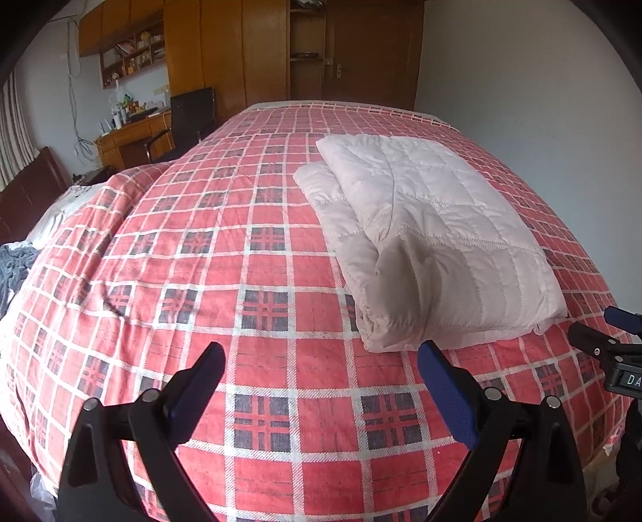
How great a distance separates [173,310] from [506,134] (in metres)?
1.696

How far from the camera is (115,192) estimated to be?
352 mm

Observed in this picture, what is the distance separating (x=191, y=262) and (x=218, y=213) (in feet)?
0.330

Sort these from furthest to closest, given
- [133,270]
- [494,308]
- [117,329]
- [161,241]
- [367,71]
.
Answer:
[367,71]
[161,241]
[133,270]
[117,329]
[494,308]

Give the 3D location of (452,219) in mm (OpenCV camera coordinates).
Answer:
(109, -45, 178)

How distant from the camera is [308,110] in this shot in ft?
2.681

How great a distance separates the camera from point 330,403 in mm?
165

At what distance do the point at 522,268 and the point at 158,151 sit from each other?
277.3 centimetres

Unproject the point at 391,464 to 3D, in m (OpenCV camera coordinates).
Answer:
(0.050, 0.135, 0.130)

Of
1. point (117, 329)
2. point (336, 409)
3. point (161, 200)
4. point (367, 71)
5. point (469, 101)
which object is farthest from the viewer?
point (367, 71)

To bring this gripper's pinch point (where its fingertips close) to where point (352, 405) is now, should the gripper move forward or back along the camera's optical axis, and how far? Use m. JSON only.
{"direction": "forward", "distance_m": 0.033}

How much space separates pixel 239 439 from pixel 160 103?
336.8 centimetres

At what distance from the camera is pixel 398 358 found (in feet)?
0.624

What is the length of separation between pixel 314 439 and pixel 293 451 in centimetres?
1.7

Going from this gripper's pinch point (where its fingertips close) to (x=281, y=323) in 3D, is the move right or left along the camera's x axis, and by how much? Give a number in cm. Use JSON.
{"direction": "left", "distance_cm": 3.4}

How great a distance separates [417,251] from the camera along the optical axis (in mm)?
140

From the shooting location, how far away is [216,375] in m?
0.091

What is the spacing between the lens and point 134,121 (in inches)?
65.28

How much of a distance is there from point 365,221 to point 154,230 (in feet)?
1.008

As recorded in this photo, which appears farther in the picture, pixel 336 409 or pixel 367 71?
pixel 367 71

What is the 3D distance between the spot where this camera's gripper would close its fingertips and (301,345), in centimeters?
7.3

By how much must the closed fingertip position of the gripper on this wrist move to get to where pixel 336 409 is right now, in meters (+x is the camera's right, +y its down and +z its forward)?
(0.012, 0.065, 0.031)

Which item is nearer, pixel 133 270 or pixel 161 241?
pixel 133 270

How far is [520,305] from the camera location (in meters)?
0.141

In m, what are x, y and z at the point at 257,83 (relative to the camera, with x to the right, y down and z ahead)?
(-0.539, -1.623, 1.596)

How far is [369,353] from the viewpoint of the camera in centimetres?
19.3
